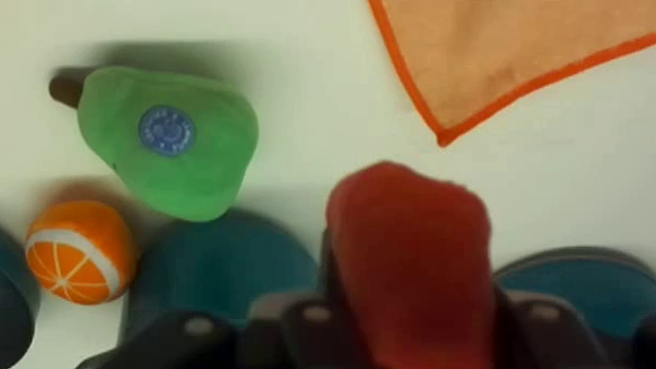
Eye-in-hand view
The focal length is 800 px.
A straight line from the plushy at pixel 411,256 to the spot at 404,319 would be 1.3 centimeters long.
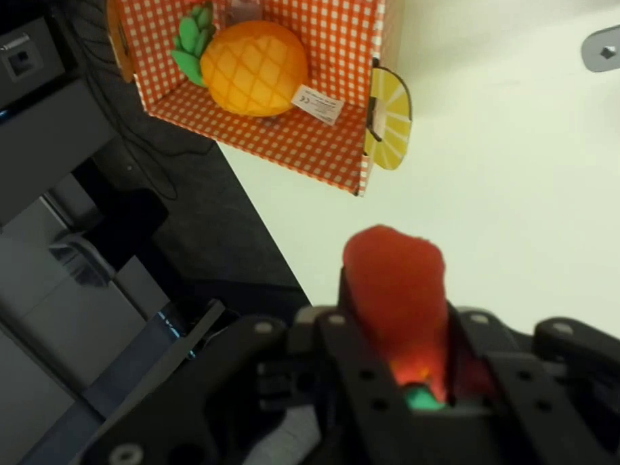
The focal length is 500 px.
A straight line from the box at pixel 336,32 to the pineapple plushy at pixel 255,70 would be 8.0 centimeters long.
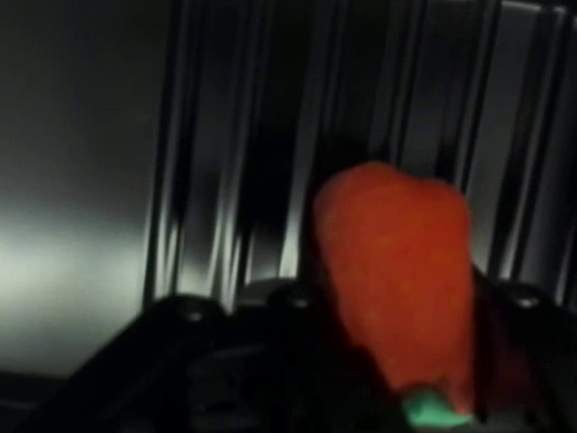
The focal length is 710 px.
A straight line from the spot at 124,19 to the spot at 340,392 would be 11.0 centimeters long.
